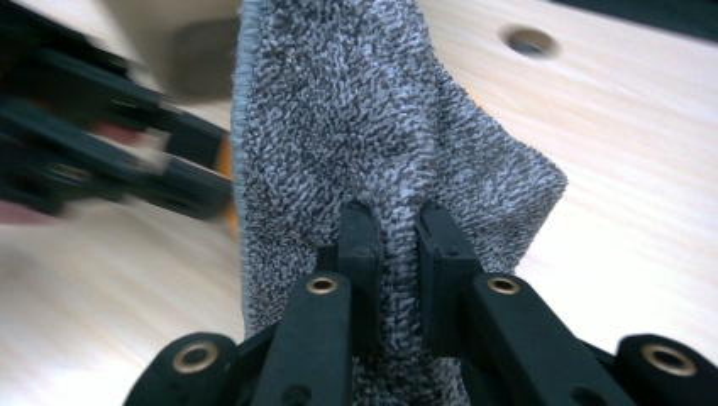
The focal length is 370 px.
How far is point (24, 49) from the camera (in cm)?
14.2
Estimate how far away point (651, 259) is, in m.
0.219
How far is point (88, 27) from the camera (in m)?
0.347
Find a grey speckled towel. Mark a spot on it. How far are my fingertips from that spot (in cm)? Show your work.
Where the fingertips would meet: pixel (387, 224), depth ~ 11.2 cm
Grey speckled towel: pixel (359, 127), depth ~ 10.0 cm
Forward = object depth - fingertip depth = 10.0 - 11.2 = -1.2 cm
Right of the fingertips ~ -0.8 cm
Down from the fingertips ~ -2.7 cm
Total distance = sqrt(forward**2 + right**2 + down**2) = sqrt((-1.2)**2 + (-0.8)**2 + (-2.7)**2) = 3.1 cm
